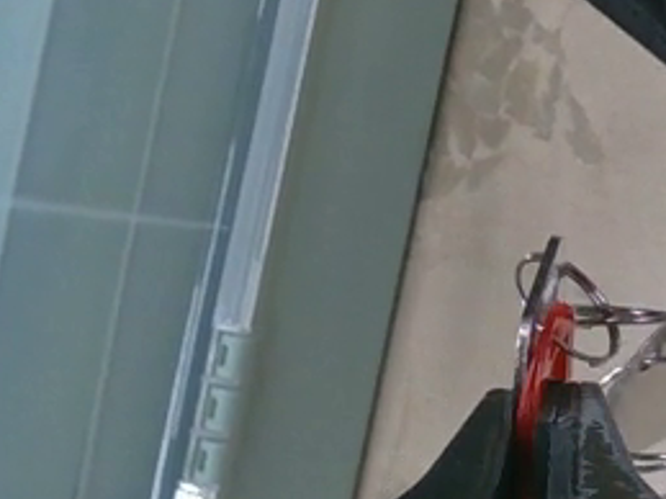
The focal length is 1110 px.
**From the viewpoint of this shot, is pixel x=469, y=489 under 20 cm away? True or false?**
true

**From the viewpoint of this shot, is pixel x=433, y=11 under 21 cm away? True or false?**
false

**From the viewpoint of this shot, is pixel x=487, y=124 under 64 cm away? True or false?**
true

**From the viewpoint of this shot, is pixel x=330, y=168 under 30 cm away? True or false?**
false

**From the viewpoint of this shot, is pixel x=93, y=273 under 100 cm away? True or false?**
true

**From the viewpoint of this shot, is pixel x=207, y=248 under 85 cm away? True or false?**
true

